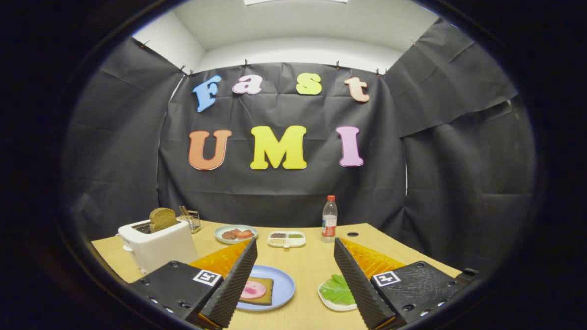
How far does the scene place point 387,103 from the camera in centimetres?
97.7

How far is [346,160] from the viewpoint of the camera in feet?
3.234

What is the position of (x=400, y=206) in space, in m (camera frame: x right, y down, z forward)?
(0.743, 0.329, 0.883)

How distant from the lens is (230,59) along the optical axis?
109.1 centimetres

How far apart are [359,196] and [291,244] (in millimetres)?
617

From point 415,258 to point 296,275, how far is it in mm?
395

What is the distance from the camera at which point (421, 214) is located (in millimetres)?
705

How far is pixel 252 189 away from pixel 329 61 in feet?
4.386

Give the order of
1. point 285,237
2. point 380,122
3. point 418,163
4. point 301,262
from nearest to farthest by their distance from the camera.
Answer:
point 301,262
point 285,237
point 418,163
point 380,122

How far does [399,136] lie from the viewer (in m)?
0.944

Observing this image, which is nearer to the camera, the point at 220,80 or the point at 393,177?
the point at 393,177

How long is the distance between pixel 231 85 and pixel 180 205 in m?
1.088

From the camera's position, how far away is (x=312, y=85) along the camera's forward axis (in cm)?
104.6

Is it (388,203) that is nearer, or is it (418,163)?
(418,163)

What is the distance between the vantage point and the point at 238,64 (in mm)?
1069

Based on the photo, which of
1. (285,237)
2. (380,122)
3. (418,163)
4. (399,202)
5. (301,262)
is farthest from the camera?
(380,122)

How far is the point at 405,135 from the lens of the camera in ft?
2.913

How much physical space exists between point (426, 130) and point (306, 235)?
98.8 centimetres

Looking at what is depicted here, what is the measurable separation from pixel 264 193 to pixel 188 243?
25.59 inches

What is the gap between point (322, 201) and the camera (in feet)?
3.130

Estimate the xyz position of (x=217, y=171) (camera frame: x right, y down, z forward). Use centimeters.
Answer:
(-49.6, 4.2, 94.8)

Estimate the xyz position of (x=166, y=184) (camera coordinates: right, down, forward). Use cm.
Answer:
(-91.7, 14.5, 85.7)

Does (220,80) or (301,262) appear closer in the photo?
(301,262)
